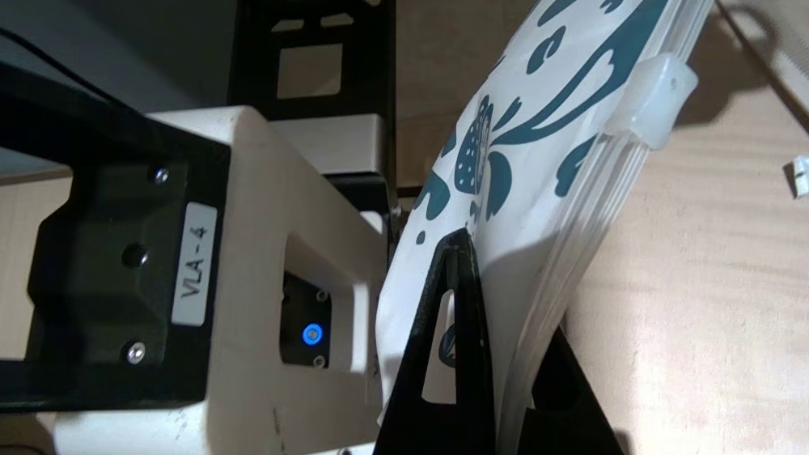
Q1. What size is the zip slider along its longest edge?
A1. The maximum extent of the zip slider is roughly 1.2 cm.

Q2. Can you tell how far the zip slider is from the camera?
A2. Measured from the camera, the zip slider is 6.8 cm away.

